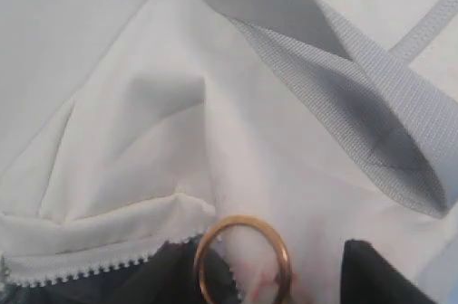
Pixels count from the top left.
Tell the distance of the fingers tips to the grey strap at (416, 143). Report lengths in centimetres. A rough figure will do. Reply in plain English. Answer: The separation between the fingertips and the grey strap at (416, 143) measures 6 centimeters.
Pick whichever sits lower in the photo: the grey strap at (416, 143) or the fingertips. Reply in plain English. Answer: The fingertips are lower in the photo.
